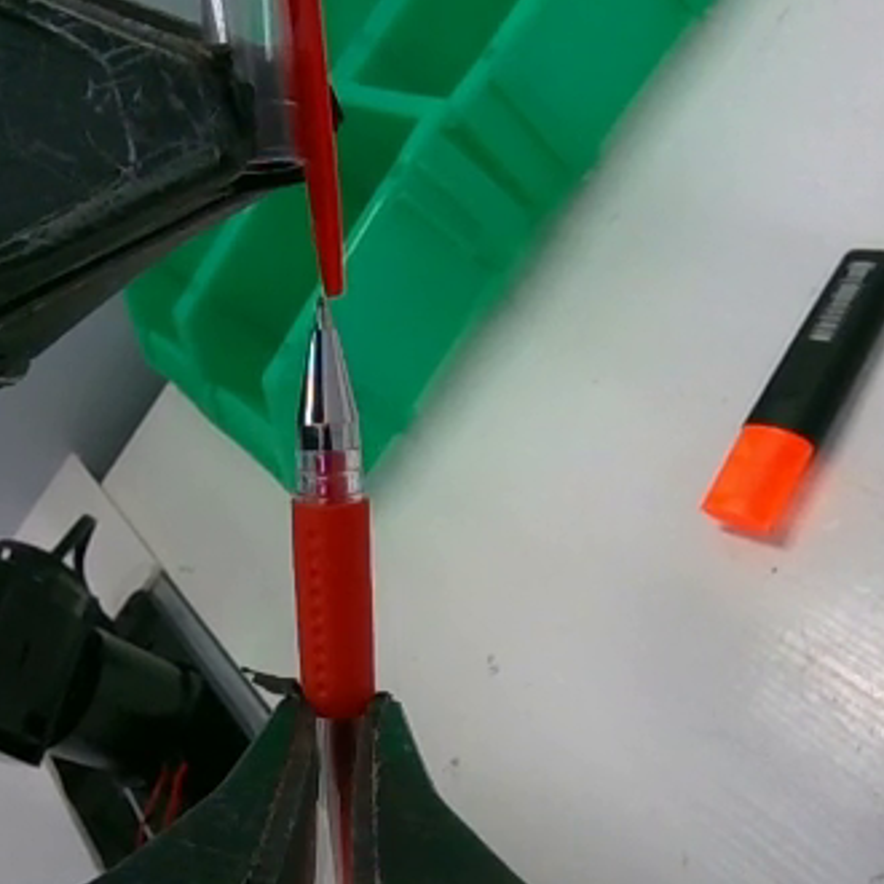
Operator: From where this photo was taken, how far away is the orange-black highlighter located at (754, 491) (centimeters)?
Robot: It's 34 cm away.
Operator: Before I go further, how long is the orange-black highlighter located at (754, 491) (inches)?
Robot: Roughly 4 in.
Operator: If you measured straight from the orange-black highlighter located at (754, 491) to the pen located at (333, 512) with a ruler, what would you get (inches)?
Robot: My estimate is 10 in.
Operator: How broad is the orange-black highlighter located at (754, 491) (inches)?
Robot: I'd put it at 1 in.
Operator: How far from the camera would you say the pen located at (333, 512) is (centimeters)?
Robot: Somewhere near 13 cm.
